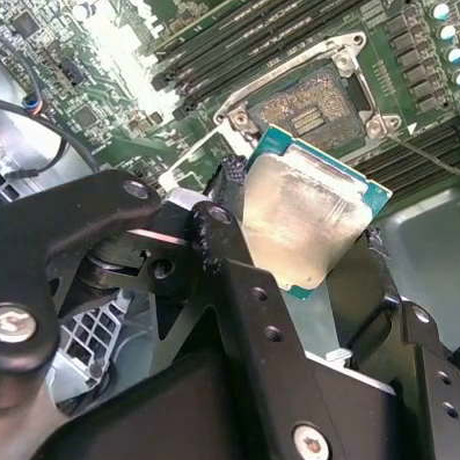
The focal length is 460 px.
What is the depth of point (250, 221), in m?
0.146
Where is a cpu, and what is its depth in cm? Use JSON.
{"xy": [306, 209], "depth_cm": 14.4}
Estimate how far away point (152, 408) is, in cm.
6.3
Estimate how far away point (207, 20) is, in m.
0.251
